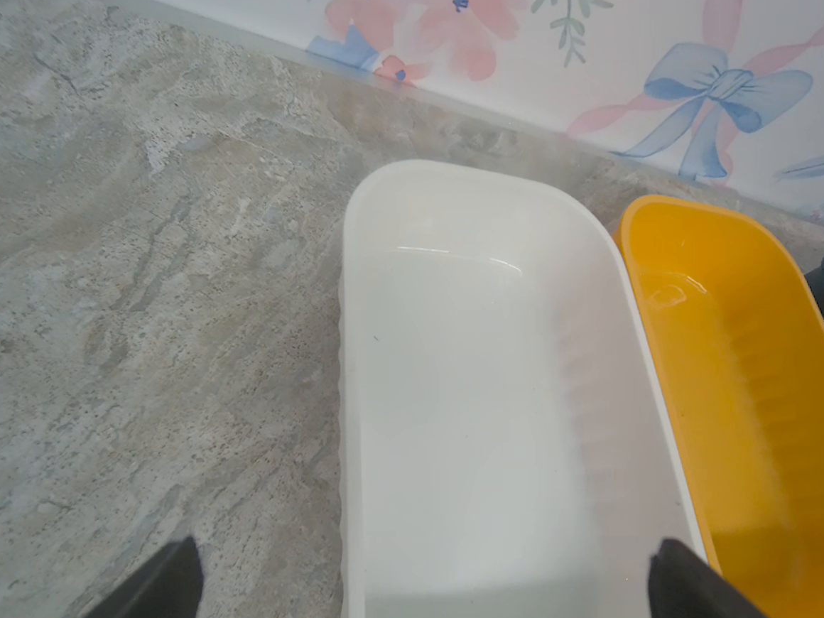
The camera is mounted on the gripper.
Operator: Determine whether the gripper fingers lie to the left or right of the white container @ x=513, y=481 in image coordinates.
Robot: left
Operator: For a robot that picked up the white container @ x=513, y=481, which way would it carry it to reach the yellow-orange tub @ x=811, y=540, left or right in the frame?
Robot: right
